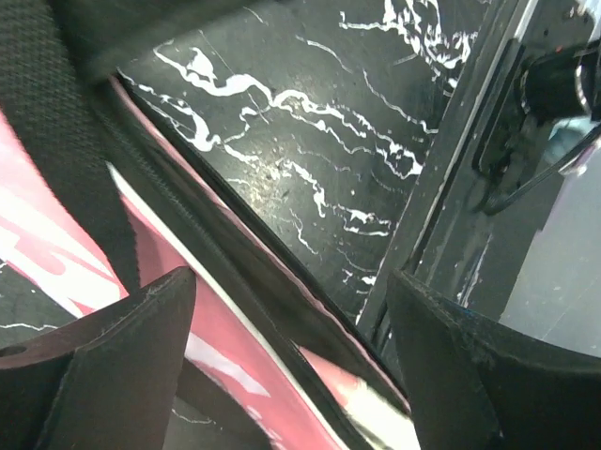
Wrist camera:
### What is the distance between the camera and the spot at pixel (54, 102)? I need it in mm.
113 mm.

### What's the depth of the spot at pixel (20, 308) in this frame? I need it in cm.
25.5 cm.

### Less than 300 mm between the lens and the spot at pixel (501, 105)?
No.

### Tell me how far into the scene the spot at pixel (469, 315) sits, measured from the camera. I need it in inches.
3.9 in.

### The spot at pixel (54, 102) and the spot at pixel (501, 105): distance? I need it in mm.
378 mm.

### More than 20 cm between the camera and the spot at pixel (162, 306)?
No.

